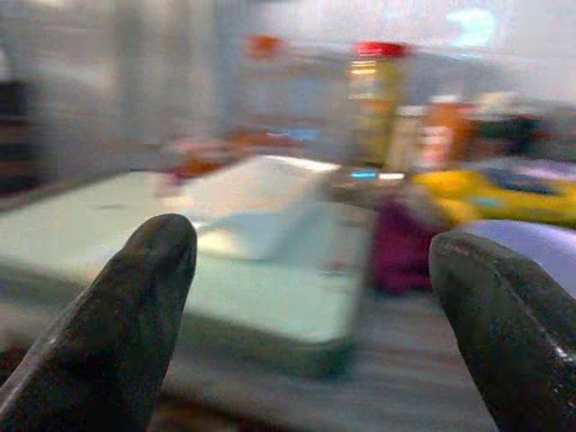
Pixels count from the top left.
Does the spot at [302, 345] appear deeper in the image than the spot at [295, 272]?
=> No.
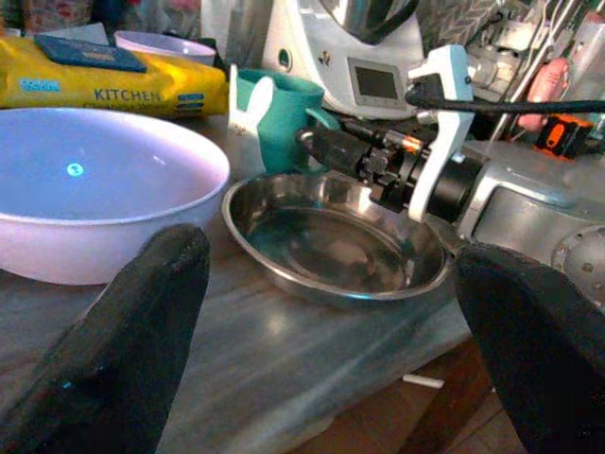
Does the spot at [240, 22] appear deeper in the image than the spot at [410, 353]?
=> Yes.
